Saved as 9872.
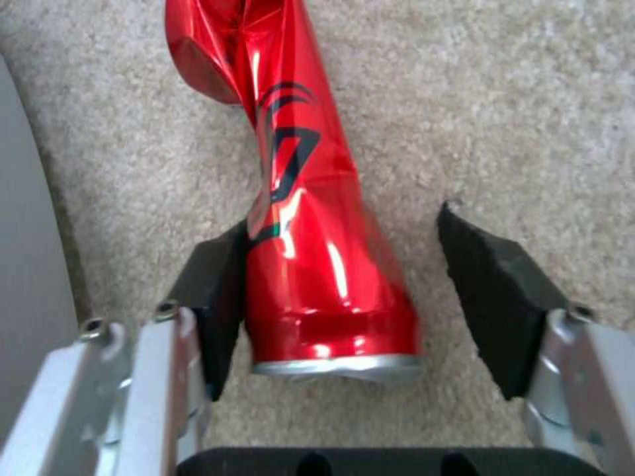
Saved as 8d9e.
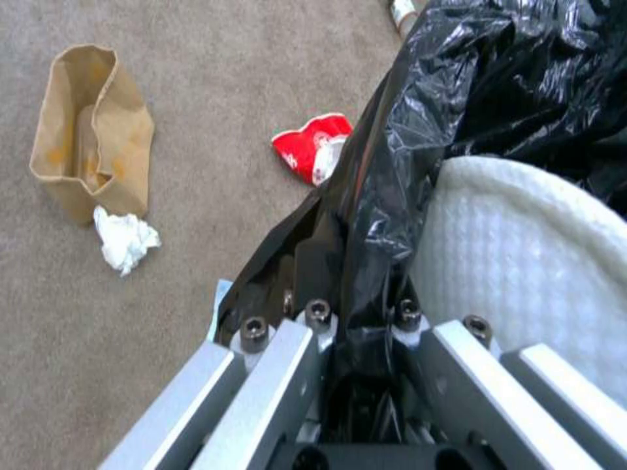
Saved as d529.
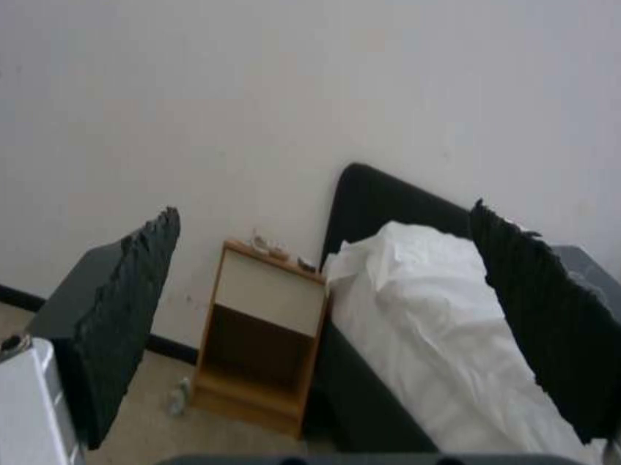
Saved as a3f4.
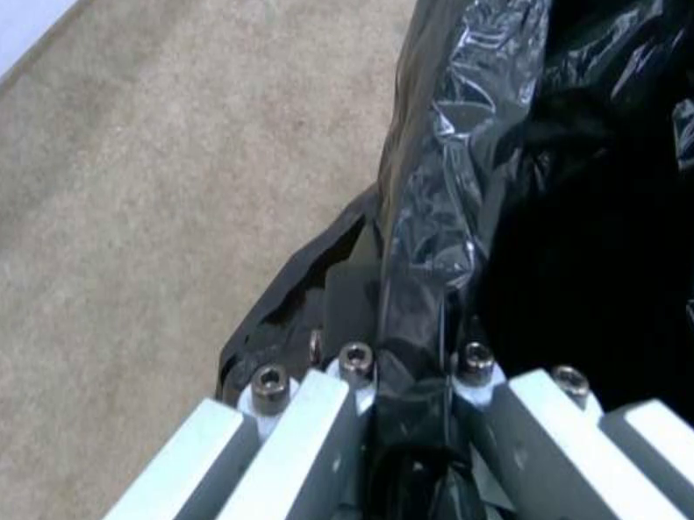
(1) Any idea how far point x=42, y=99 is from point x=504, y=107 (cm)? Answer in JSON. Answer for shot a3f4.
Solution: {"estimate_cm": 64.6}
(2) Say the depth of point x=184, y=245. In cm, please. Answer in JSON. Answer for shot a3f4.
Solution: {"estimate_cm": 50.7}
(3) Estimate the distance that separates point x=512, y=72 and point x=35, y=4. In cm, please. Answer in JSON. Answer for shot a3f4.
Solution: {"estimate_cm": 66.8}
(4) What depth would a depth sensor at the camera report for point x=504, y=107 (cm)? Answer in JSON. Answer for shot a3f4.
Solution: {"estimate_cm": 11.2}
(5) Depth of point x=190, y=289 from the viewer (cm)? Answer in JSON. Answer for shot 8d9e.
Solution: {"estimate_cm": 41.1}
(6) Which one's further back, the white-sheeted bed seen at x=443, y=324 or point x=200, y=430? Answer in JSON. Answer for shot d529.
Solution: {"estimate": "point x=200, y=430"}
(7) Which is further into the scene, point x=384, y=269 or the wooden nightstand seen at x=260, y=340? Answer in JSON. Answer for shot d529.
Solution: {"estimate": "wooden nightstand seen at x=260, y=340"}
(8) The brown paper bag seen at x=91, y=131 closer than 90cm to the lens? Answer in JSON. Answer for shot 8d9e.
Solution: {"estimate": true}
